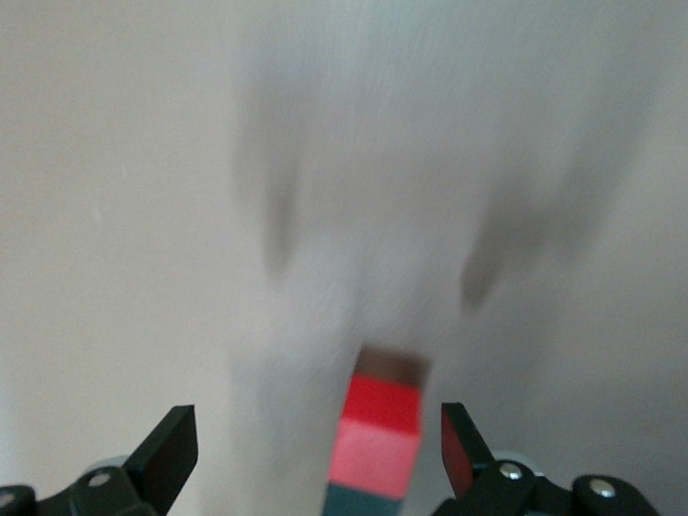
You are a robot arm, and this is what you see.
far object point (467,367) vs the red cube at (376,433) ... point (467,367)
point (498,444) rearward offset from point (332,132) ... 3.2 centimetres
point (321,310) depth estimate ... 19.9 centimetres
point (10,268) or point (603,221) nearer camera ... point (603,221)
point-to-point distance the red cube at (376,433)–point (332,132) ... 12.0 centimetres
point (475,118) depth ... 16.2 centimetres
distance from point (498,444) to point (467,367) ... 4.6 centimetres
3D dist point (475,118) to point (603,221) ... 6.6 centimetres
